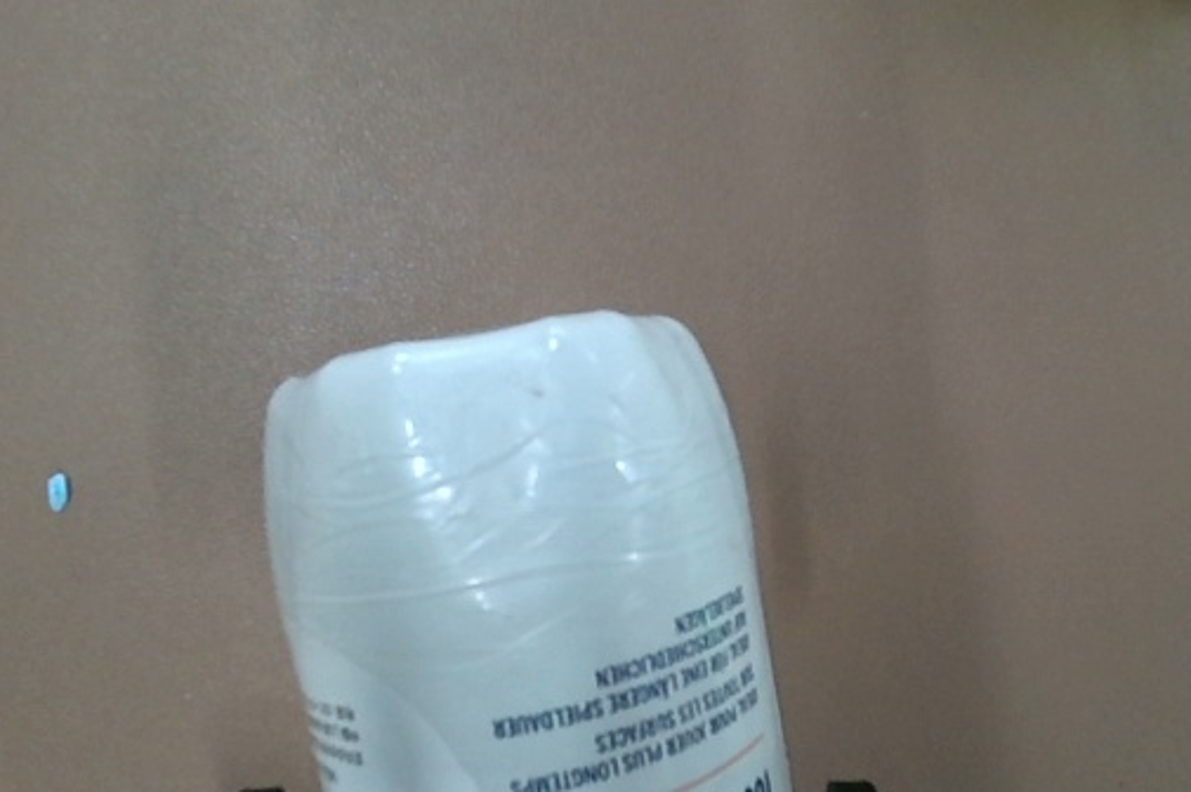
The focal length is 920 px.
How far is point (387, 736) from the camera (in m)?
0.120
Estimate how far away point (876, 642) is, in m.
0.191
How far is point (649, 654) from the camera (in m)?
0.120
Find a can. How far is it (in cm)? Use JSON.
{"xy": [531, 604], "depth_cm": 11.6}
